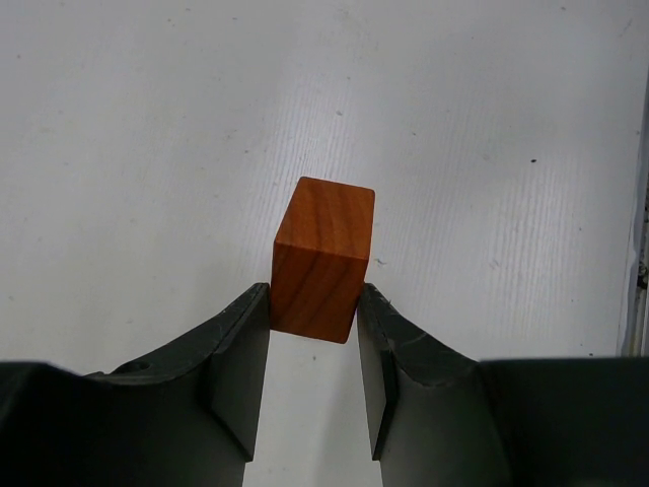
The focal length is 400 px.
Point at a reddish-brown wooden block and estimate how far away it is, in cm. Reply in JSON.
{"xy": [322, 240], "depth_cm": 12.5}
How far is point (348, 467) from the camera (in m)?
0.284
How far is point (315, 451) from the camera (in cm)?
28.7
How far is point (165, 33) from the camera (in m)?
0.346
